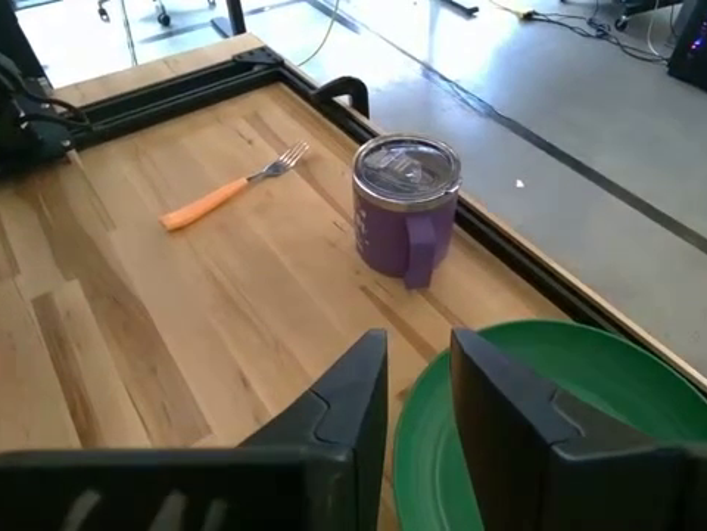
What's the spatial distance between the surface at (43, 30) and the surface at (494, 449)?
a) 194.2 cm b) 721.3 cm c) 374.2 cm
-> c
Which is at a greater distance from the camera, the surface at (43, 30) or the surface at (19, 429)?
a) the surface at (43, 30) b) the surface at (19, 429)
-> a
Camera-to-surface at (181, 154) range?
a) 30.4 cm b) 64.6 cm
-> b
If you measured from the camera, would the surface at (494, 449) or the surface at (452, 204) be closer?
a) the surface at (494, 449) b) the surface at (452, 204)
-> a
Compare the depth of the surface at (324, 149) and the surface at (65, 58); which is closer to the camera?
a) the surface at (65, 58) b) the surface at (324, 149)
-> b
